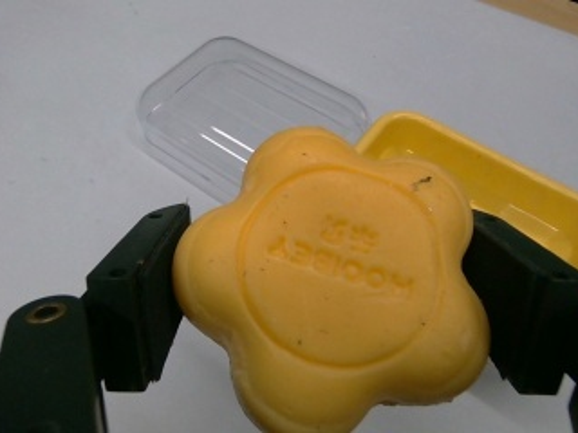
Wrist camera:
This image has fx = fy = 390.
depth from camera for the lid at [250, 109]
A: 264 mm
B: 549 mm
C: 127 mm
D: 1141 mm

A

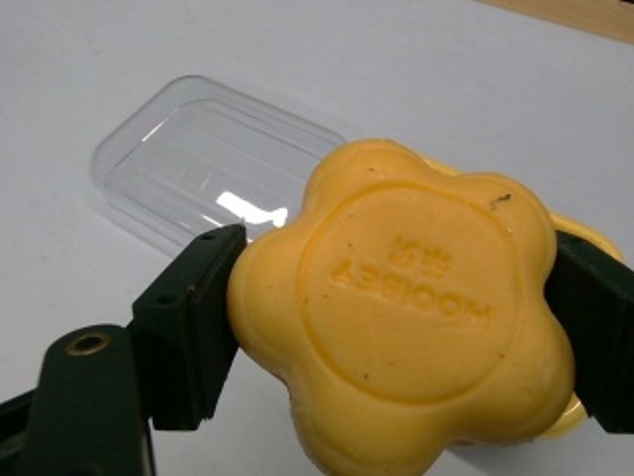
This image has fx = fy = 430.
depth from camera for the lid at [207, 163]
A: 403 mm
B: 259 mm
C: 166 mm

B

